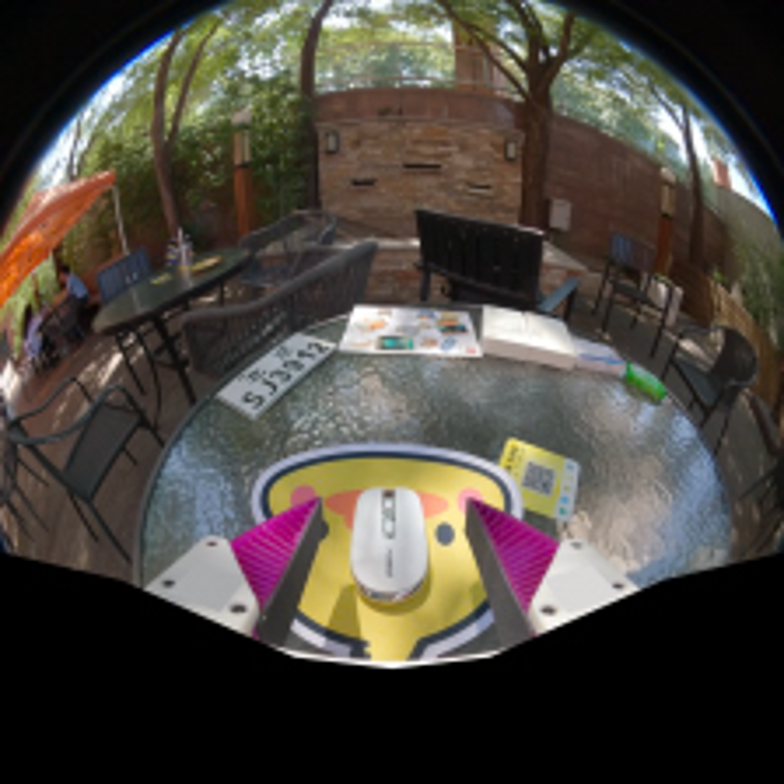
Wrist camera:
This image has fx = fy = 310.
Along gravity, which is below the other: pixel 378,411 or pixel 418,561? Pixel 378,411.
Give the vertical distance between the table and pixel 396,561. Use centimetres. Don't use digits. Three centimetres.
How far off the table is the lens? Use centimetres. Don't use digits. Twenty-four centimetres.
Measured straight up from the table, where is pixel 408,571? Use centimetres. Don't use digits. Three centimetres.
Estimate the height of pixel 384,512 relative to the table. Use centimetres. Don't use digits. Three centimetres.
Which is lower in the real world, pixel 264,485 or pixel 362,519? Pixel 264,485.
